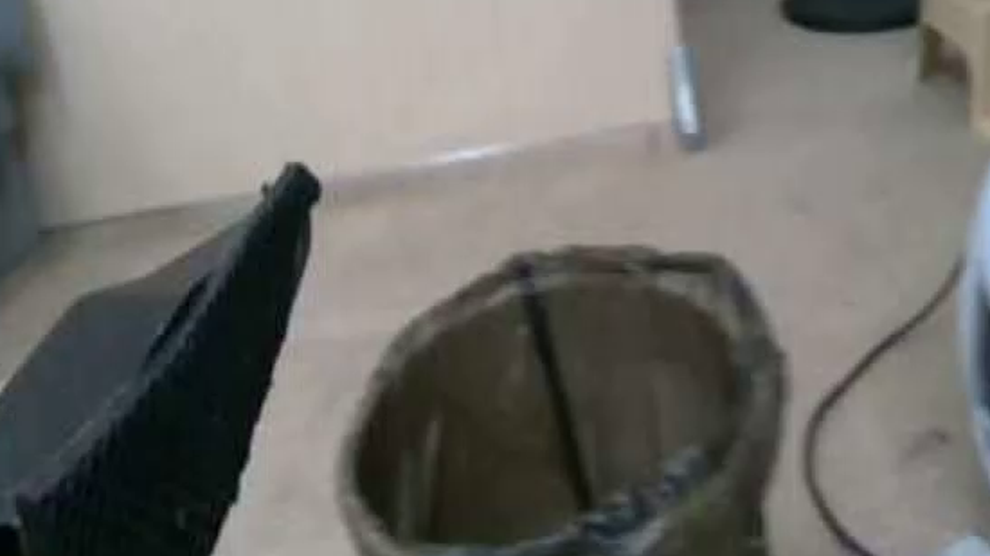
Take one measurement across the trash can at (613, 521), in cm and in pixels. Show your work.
Real size ≈ 20.8 cm
Opposite edges: (345, 515), (762, 525)
Apparent size = √((762 − 345)² + (525 − 515)²) = 417 px
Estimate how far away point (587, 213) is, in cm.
132.0
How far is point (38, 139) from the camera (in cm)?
153.0
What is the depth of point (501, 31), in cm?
150.7
